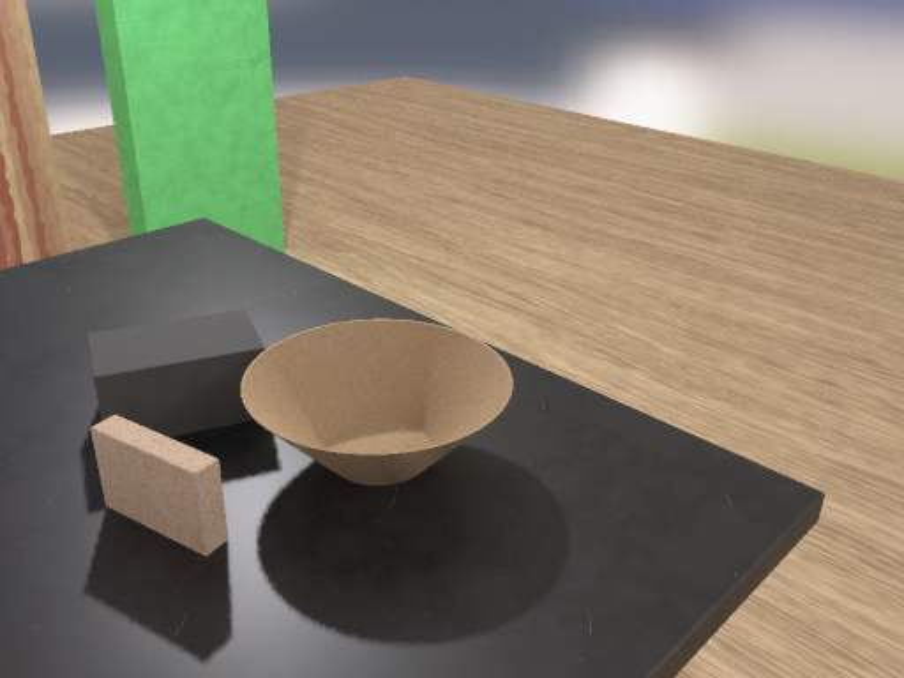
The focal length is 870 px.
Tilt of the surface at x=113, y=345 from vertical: 90 degrees
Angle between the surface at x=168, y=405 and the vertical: 0 degrees
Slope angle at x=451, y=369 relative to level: 49 degrees
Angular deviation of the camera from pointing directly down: 63 degrees
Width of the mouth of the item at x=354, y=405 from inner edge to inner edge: 0.199 m
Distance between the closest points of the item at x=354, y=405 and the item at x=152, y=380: 0.010 m
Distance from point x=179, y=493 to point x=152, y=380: 0.141 m
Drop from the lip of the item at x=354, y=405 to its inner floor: 0.066 m
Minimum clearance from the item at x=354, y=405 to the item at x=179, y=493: 0.040 m
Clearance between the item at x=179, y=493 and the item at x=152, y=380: 0.062 m
